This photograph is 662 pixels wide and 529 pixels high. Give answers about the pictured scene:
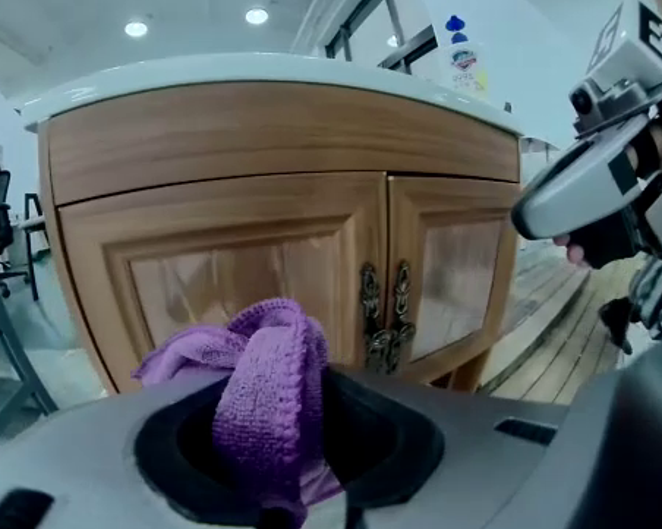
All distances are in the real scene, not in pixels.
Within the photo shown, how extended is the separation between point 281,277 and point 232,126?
12.3 centimetres

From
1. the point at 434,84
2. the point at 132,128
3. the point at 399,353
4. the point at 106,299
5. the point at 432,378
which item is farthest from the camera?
the point at 432,378

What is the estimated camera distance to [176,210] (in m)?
0.13

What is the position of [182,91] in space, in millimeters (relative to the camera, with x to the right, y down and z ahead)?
(-97, -122, 105)

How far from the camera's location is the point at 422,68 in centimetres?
264.0

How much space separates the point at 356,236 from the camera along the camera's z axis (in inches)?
7.57

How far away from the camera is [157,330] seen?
5.72 inches

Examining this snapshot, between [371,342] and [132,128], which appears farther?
[371,342]

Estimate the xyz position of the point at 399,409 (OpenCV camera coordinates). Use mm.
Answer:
(25, 49, 70)

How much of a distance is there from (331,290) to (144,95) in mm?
218

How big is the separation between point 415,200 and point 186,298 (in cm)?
22.3

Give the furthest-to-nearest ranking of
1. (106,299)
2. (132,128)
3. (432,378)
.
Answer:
(432,378) > (106,299) > (132,128)

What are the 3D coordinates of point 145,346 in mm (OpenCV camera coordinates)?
(-153, 74, 141)

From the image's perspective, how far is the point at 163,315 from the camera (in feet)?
0.48

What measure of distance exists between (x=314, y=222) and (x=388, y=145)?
0.319 feet

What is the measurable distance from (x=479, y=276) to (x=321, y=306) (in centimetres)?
24.9

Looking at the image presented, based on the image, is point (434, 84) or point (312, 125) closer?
point (312, 125)

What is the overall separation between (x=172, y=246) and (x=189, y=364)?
9.2 centimetres

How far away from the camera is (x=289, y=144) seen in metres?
0.15

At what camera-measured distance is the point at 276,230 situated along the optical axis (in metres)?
0.16

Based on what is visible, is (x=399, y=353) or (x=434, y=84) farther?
(x=399, y=353)

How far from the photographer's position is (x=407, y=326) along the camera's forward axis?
22.8 cm

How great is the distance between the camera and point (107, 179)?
9.8 centimetres
